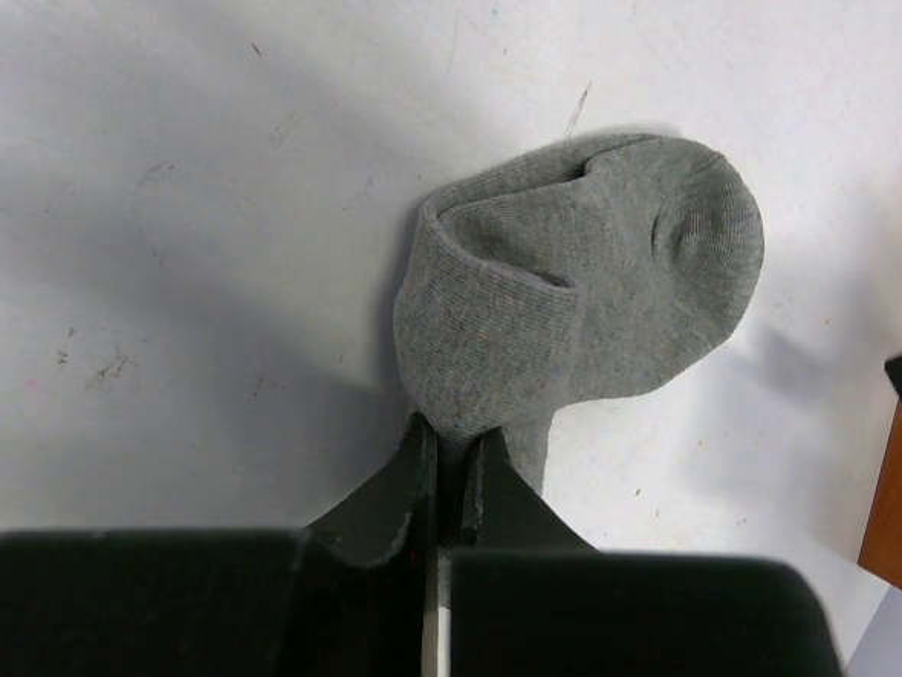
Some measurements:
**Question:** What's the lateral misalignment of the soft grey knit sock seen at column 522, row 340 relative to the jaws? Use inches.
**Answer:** I need to move sideways to line up with the soft grey knit sock seen at column 522, row 340, and the move is 0.5in right.

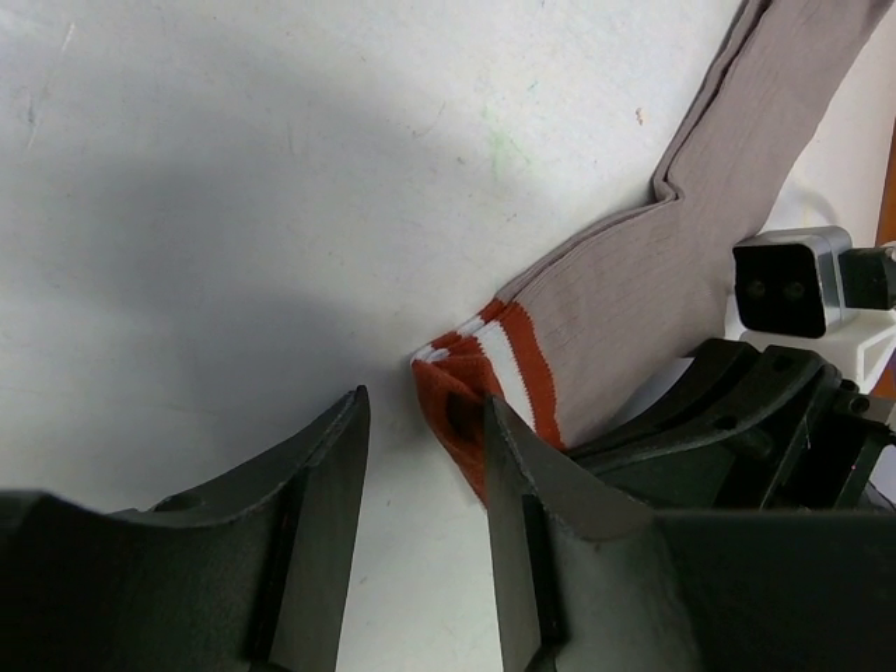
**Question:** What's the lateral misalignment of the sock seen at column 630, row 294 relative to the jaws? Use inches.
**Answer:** I need to move sideways to line up with the sock seen at column 630, row 294, and the move is 3.0in right.

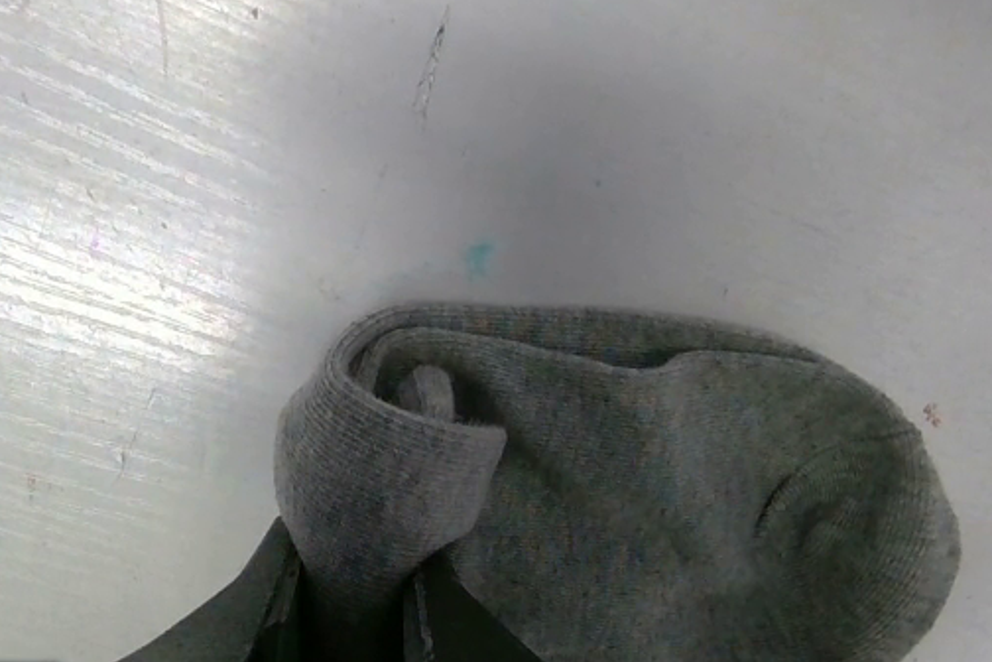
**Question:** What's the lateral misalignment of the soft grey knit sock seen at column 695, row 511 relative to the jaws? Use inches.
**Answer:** I need to move sideways to line up with the soft grey knit sock seen at column 695, row 511, and the move is 2.6in right.

